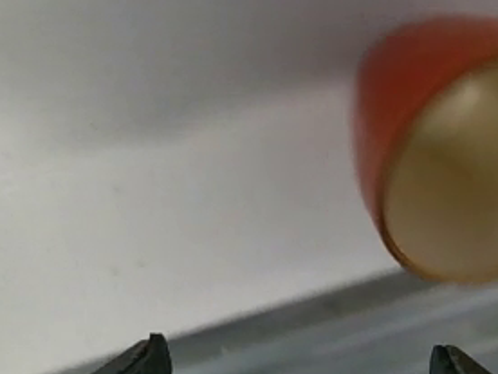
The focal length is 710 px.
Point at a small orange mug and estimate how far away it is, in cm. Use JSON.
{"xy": [486, 123], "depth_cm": 15.5}
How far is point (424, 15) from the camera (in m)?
0.194
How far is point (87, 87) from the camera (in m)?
0.177
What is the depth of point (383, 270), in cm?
25.1
